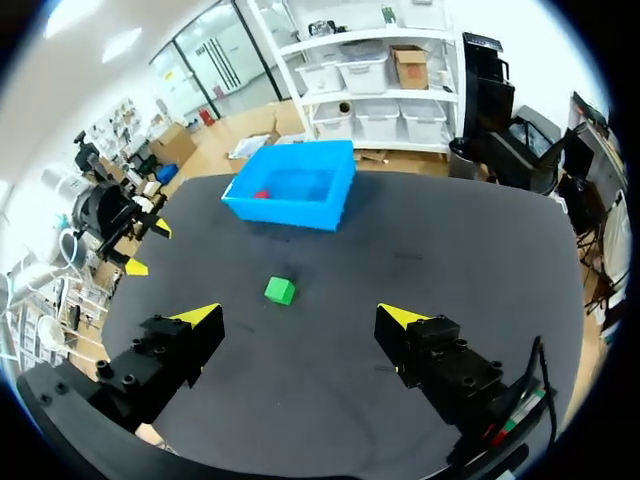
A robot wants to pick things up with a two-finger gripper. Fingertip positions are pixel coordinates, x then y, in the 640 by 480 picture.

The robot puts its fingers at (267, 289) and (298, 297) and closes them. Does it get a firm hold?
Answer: Yes

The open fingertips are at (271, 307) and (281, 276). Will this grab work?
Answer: Yes

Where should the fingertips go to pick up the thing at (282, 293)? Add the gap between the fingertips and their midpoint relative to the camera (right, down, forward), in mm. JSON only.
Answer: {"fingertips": [[262, 291], [305, 295]], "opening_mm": 71, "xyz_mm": [-37, 89, 303]}

